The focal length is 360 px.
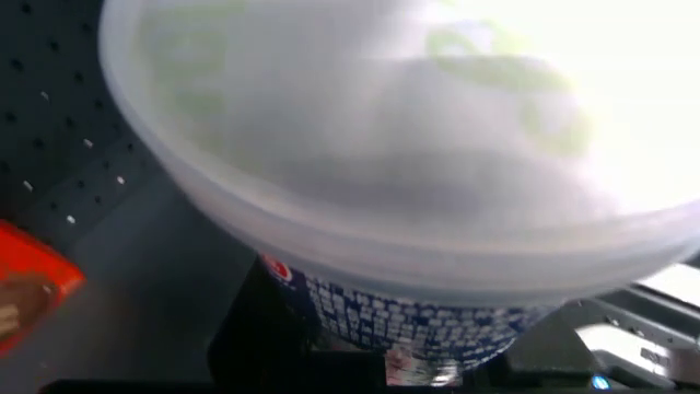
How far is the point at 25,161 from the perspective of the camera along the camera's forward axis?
0.256 meters

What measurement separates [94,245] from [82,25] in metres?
0.176

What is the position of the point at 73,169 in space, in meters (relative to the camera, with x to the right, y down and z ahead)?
(-0.221, -0.027, 0.287)

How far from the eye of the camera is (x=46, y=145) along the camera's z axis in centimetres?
26.5

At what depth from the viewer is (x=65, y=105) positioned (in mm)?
267

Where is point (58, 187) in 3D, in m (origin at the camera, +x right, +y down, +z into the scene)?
(-0.229, -0.012, 0.282)

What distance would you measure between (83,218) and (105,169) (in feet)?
0.151

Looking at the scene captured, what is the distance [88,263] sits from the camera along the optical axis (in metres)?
0.302

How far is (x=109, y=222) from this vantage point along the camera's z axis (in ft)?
1.067

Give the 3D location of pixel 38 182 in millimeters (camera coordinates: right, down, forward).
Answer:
(-233, -15, 268)

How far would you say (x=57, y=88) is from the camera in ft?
0.850

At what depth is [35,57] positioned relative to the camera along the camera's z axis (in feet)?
0.795

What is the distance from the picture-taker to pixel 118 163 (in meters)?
0.320

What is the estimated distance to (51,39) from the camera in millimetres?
247
